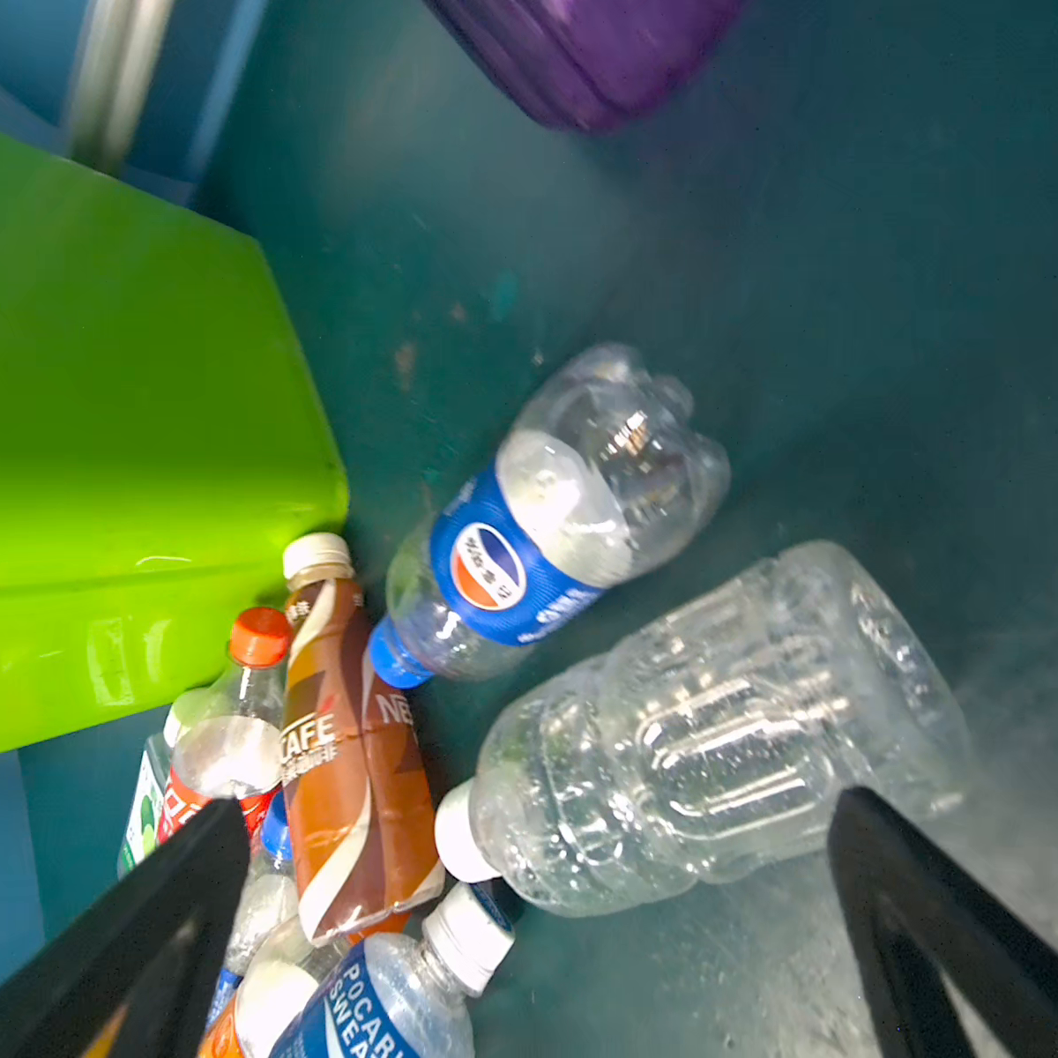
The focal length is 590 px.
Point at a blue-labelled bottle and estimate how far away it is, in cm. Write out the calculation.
Position in the image: (600, 490)
Edges: (474, 478), (600, 594)
Apparent span = sqrt((600 - 474)^2 + (594 - 478)^2) = 171 px
True span ≈ 5.1 cm
Depth = focal length * true span / apparent span = 590 * 5.1 / 171 = 17.6 cm
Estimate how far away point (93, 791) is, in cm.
59.6
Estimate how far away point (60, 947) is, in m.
0.065
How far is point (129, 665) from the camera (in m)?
0.321
